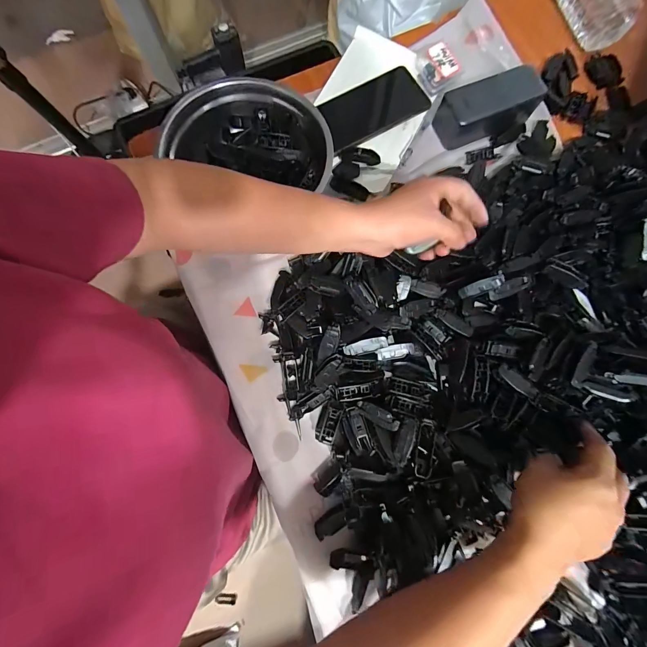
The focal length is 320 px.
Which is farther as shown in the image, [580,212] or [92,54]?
[92,54]

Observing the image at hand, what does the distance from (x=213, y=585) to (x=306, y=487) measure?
18.0 cm

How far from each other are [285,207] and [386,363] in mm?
204

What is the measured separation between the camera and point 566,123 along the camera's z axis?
0.448 metres

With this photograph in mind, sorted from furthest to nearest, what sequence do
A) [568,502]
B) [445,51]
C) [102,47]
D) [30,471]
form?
[102,47] > [445,51] > [568,502] > [30,471]

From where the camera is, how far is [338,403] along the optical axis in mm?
355

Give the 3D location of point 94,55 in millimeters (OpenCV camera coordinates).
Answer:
(-823, -965, 1150)

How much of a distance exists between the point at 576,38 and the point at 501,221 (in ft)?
1.123

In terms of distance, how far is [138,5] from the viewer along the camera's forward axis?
903 millimetres

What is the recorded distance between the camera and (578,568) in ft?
1.131

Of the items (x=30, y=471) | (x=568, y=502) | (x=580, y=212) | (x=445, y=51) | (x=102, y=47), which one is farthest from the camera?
(x=102, y=47)

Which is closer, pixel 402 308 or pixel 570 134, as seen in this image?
pixel 402 308

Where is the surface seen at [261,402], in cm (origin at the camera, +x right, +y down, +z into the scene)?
(-7.3, 9.3, 37.6)

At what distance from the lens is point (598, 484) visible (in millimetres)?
245

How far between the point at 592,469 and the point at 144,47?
1.505 meters

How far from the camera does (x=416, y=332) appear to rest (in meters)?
0.367

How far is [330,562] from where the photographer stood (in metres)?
0.343

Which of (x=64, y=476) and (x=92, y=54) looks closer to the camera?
(x=64, y=476)

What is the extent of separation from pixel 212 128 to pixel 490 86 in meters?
0.367

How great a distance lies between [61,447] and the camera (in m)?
0.162

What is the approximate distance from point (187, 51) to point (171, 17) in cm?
11.0

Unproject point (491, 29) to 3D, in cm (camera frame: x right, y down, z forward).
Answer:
(22.9, -40.0, 43.5)

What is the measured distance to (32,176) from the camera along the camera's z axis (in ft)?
0.666
